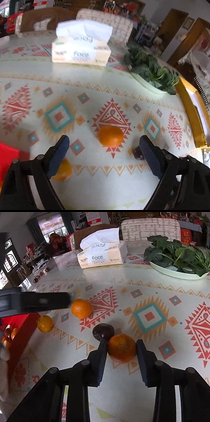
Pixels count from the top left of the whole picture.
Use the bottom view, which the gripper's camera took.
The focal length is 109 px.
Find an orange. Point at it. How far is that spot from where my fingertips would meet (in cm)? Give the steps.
Where the fingertips would meet: pixel (121, 343), depth ≈ 12.9 cm
Orange: pixel (122, 347), depth ≈ 10.6 cm
Ahead = object depth − fingertip depth = 10.6 − 12.9 = -2.3 cm
Right of the fingertips ≈ 0.0 cm
Down from the fingertips ≈ -0.2 cm
Distance = √(ahead² + right² + down²) = √((-2.3)² + 0.0² + (-0.2)²) = 2.3 cm
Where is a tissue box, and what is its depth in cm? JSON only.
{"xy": [103, 256], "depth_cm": 26.6}
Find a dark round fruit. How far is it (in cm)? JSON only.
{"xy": [103, 330], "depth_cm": 12.9}
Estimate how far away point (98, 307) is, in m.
0.189
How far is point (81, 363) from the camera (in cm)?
7.4
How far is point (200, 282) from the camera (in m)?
0.182
